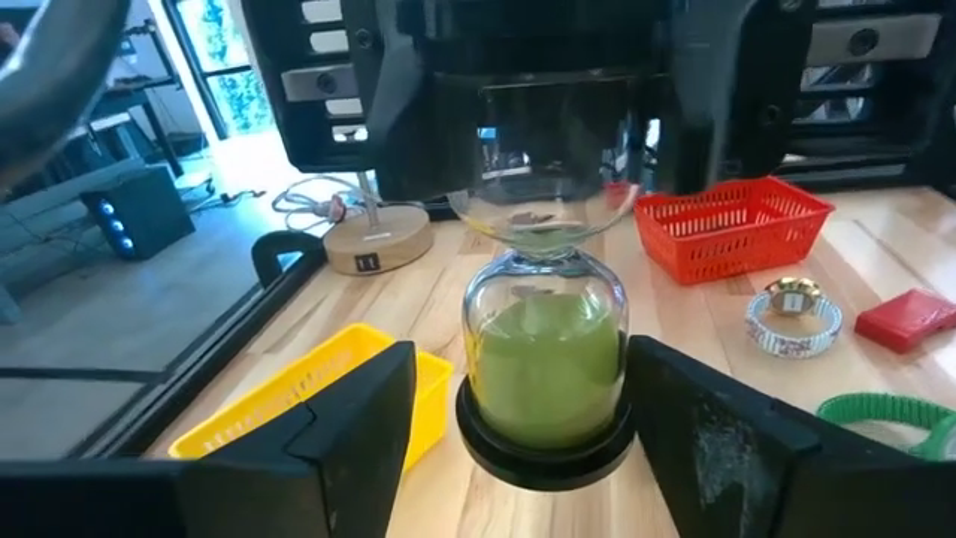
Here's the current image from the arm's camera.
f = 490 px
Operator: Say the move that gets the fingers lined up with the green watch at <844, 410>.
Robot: right 215mm and down 126mm
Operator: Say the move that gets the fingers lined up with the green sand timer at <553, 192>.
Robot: right 3mm and up 40mm
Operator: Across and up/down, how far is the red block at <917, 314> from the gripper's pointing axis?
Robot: right 308mm and down 92mm
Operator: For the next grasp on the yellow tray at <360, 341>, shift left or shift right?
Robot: left
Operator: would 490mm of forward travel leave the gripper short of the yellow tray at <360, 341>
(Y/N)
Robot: N
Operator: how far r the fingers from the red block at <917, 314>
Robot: 392mm
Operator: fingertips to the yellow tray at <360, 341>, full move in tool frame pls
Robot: left 106mm, down 125mm and forward 244mm
